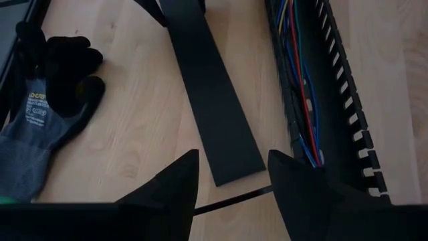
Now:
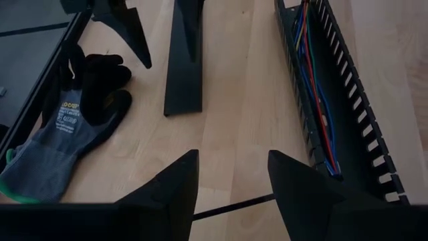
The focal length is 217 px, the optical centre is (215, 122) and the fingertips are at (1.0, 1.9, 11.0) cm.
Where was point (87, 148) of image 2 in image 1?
[60, 142]
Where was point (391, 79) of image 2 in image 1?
[385, 56]
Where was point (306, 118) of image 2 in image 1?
[286, 106]
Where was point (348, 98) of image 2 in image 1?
[335, 79]
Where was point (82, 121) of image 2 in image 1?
[52, 113]
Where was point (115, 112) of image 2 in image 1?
[85, 102]
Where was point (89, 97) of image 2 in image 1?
[57, 86]
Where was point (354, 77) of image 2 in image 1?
[341, 57]
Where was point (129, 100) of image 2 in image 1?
[102, 87]
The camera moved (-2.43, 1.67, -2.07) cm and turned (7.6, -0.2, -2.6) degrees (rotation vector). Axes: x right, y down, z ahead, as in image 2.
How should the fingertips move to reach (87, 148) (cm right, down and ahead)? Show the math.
In image 1: (60, 142)
Lens distortion: small
Corrected for the turn = (60, 142) rotated by (-7.6, 0.2, 2.6) degrees = (57, 164)
Parallax in x = 57 - 87 = -30 px
Pixels from centre = 57 - 215 = -158 px
Depth = (focal length × move right - pixels from centre × move ahead) / parallax = (217 × (-2.43) - (-158) × (-2.07)) / (-30) = (-527.31 - 327.06) / (-30) = -854.37 / (-30) = 28.5 cm
Right of the camera ≈ -17.0 cm
Down from the camera ≈ 3.5 cm
From the fingertips = (right, down, depth) - fingertips = (-17.0, 3.5, 28.5) - (1.0, 1.9, 11.0) = (-18.0, 1.6, 17.5) cm
Would the fingertips close on that exact spot? no
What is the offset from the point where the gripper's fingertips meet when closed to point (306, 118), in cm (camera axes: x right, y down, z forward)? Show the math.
In image 1: (286, 106)
Lens distortion: small
Corrected for the turn = (286, 106) rotated by (-7.6, 0.2, 2.6) degrees = (287, 138)
Parallax in y = 138 - 118 = 20 px
Pixels from centre = 138 - 122 = 16 px
Depth = (focal length × move down - pixels from centre × move ahead) / parallax = (217 × 1.67 - 16 × (-2.07)) / 20 = (362.39 - (-33.12)) / 20 = 395.51 / 20 = 19.8 cm
Right of the camera = (x - centre x) × depth / focal length = (306 - 215) × 19.8 / 217 = 8.3 cm
Down from the camera = (y - centre y) × depth / focal length = (118 - 122) × 19.8 / 217 = -0.4 cm
From the fingertips = (right, down, depth) - fingertips = (8.3, -0.4, 19.8) - (1.0, 1.9, 11.0) = (7.3, -2.3, 8.8) cm
Would the fingertips close on that exact spot? no
